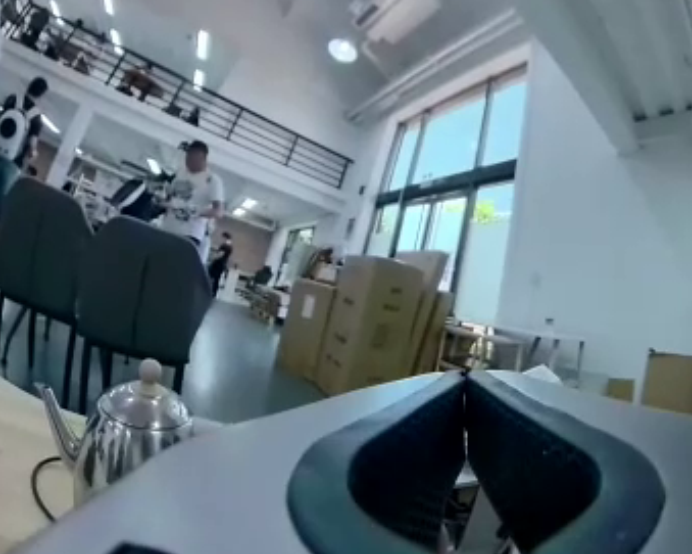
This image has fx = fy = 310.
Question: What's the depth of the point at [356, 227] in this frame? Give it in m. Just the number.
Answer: 6.098

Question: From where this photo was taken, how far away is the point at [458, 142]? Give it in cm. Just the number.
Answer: 438.5

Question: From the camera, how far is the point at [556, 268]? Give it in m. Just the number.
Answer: 2.417

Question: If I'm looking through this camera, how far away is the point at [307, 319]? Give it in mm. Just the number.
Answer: 2732

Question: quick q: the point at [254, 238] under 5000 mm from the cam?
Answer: no

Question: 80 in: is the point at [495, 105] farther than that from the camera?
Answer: yes

